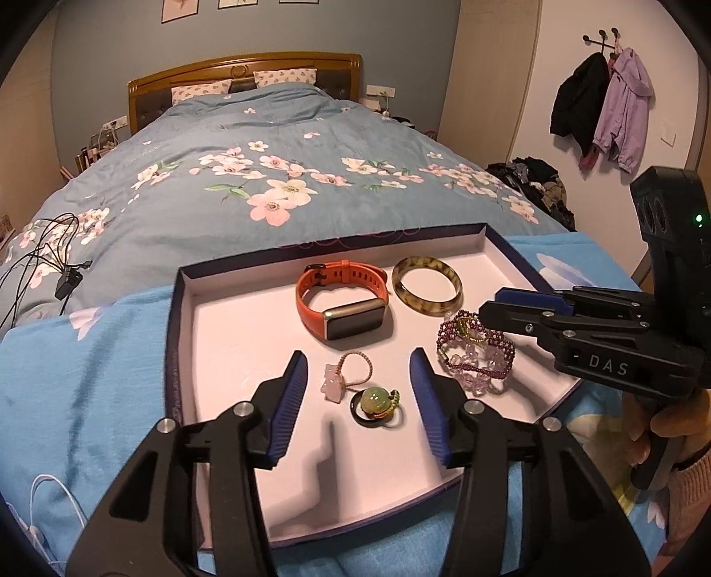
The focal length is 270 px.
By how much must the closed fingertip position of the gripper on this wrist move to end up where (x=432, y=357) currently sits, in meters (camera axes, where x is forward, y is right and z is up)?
(0.051, 0.052, -0.015)

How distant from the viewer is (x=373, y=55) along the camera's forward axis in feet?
5.242

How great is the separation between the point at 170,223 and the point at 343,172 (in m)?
0.461

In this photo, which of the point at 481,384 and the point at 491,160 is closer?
the point at 481,384

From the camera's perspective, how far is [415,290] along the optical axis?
22.6 cm

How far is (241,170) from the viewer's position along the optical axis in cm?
48.8

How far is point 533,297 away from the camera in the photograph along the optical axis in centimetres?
16.2

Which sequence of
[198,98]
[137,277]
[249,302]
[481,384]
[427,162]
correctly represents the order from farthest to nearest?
1. [198,98]
2. [427,162]
3. [137,277]
4. [249,302]
5. [481,384]

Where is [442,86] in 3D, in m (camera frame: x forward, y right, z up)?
(1.928, 0.771, 1.834)

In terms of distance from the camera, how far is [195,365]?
6.06 inches

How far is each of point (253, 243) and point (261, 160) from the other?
36.9 cm

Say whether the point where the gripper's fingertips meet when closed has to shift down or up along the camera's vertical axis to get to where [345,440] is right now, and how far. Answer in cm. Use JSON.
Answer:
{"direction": "down", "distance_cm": 5.1}

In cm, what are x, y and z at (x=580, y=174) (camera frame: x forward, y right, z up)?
(110.5, 130.6, 65.8)

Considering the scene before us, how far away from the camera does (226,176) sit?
1.450 ft

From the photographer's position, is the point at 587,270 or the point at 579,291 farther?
the point at 587,270

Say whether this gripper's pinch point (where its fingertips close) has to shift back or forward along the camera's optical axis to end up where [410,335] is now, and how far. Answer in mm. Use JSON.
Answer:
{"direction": "forward", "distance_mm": 62}

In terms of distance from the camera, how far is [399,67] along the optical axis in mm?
1723

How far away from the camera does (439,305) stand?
0.673ft

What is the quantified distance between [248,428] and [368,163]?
79.2 cm

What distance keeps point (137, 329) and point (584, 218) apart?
73.01 inches

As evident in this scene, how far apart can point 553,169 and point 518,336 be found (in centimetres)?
164.3

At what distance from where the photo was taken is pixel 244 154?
602 mm

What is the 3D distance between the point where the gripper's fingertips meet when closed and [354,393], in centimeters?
4.0

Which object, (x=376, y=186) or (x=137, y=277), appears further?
(x=376, y=186)

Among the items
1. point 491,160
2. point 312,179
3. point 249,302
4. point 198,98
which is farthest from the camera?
point 491,160

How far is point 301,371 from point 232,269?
12.1 cm

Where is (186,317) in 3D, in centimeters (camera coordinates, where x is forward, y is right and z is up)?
(17.1, -12.5, -2.3)
